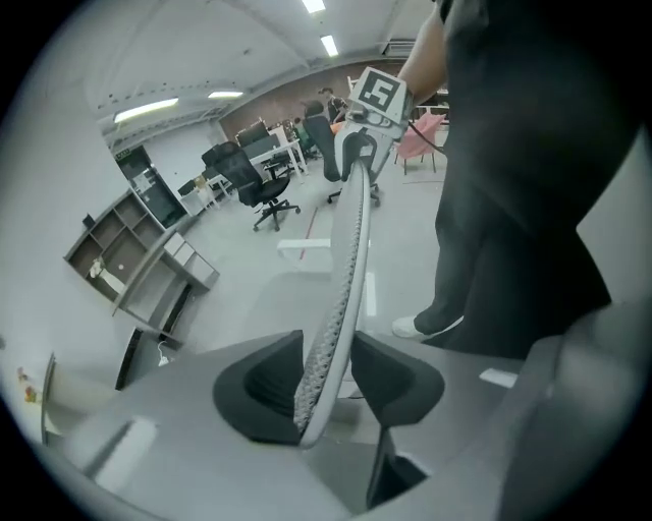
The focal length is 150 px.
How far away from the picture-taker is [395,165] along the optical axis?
8.134 feet

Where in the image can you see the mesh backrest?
(345, 245)

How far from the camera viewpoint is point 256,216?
8.109 ft

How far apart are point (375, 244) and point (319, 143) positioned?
47.47 inches

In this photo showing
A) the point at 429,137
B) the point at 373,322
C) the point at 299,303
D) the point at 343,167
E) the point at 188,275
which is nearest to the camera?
the point at 343,167

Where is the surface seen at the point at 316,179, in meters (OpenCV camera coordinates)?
(-0.191, -1.604, 2.879)

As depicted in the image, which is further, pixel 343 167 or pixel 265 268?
pixel 265 268

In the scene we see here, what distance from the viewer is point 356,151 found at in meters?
0.272

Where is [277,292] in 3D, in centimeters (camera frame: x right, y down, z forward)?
(-41.7, 28.9, 127.9)

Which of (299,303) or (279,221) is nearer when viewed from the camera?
(299,303)

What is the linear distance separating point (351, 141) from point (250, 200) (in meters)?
1.815

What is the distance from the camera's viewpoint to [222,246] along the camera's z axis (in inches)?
83.32

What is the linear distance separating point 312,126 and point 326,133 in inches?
8.04

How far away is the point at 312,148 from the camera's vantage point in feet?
13.060

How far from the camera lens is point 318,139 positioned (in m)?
1.370

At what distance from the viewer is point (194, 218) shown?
4.025 meters

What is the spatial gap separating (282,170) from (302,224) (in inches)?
119.63

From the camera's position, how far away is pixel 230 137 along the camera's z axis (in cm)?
454.3
